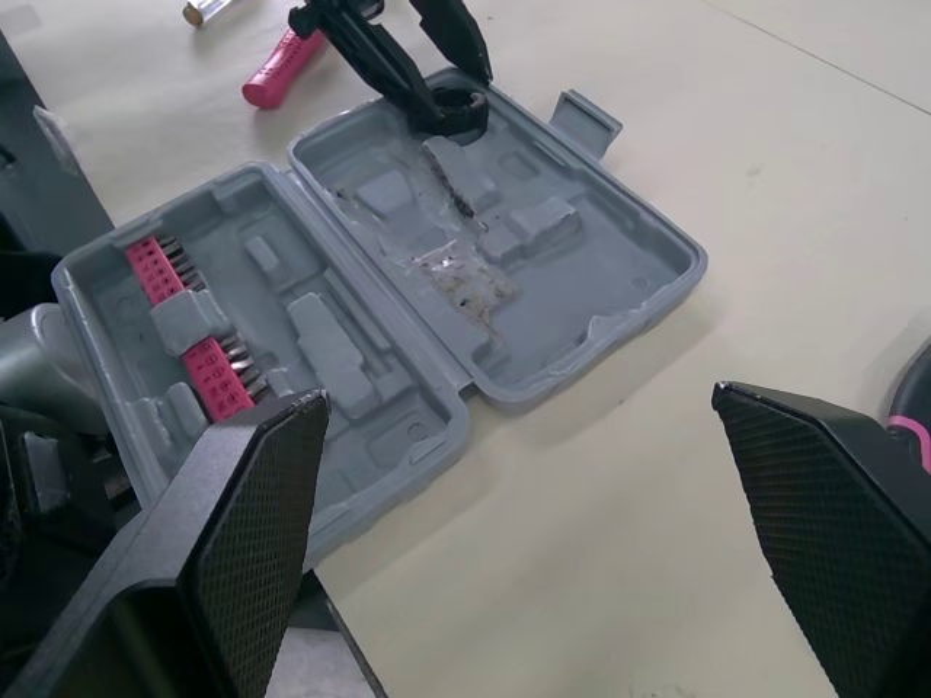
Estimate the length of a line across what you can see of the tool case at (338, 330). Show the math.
Physical size: about 24.7 cm
Endpoints: (120, 447), (618, 181)
Size in pixels = sqrt((618 - 120)^2 + (447 - 181)^2) = 565 px
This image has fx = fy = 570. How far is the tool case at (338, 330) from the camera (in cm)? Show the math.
Depth = focal length * physical size / size in pixels = 570 * 24.7 / 565 = 24.9 cm
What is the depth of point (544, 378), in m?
0.222
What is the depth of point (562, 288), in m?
0.263
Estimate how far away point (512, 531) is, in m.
0.215
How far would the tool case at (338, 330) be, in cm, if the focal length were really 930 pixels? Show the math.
Depth = focal length * physical size / size in pixels = 930 * 24.7 / 565 = 40.7 cm
